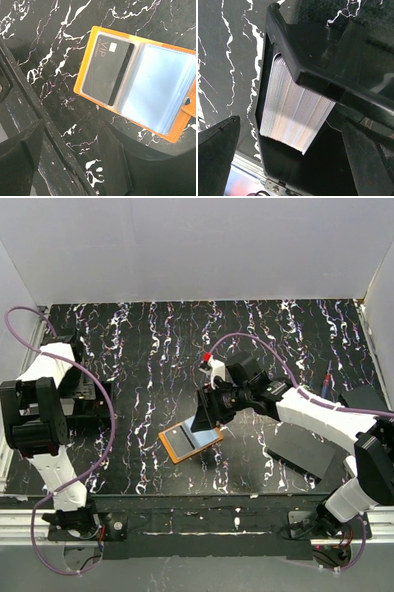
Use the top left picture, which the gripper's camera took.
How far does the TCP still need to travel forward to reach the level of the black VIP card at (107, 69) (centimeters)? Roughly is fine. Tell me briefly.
Roughly 10 cm ahead of the tips.
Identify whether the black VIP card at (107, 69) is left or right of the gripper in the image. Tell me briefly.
From what I can see, right.
